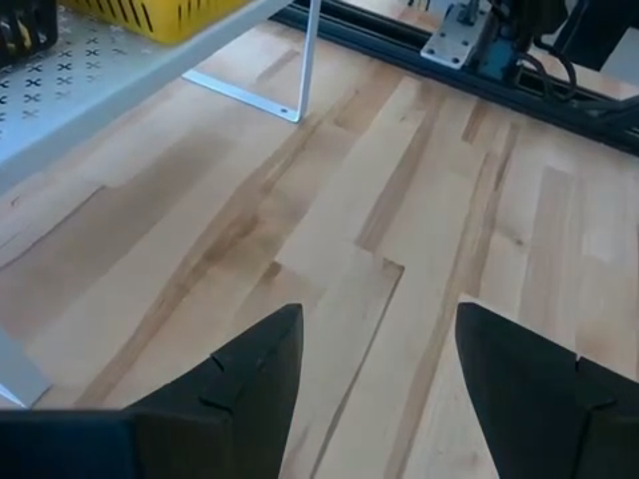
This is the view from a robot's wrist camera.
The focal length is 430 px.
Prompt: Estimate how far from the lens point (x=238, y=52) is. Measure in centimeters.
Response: 48.2 centimeters.

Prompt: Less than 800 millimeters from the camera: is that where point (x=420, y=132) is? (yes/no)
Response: Yes.

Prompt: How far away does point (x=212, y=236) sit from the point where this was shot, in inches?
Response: 12.4 inches.

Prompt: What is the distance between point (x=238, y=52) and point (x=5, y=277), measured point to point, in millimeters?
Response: 326 millimeters.

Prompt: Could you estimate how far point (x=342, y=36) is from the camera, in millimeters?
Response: 518 millimeters.

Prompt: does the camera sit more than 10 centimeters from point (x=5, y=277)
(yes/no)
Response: Yes.

